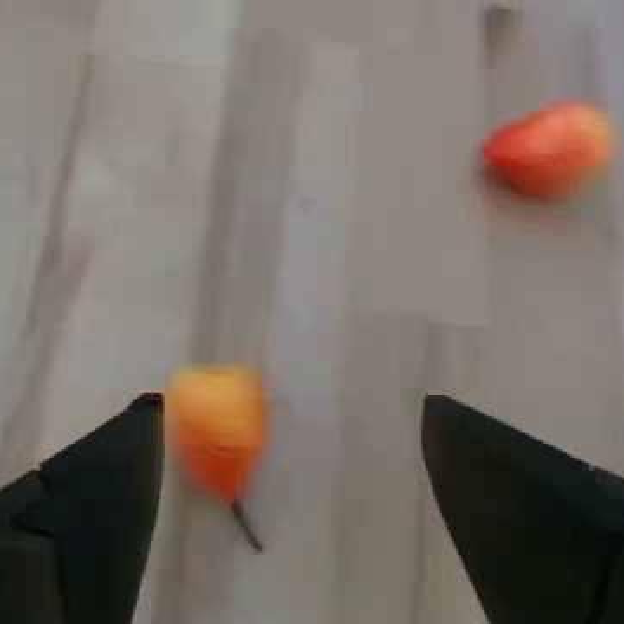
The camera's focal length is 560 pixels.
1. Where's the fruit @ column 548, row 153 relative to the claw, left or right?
right
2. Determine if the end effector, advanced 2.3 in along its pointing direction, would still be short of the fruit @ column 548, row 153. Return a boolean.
true
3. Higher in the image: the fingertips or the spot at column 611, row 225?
the spot at column 611, row 225
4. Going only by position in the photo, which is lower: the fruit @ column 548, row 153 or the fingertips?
the fingertips
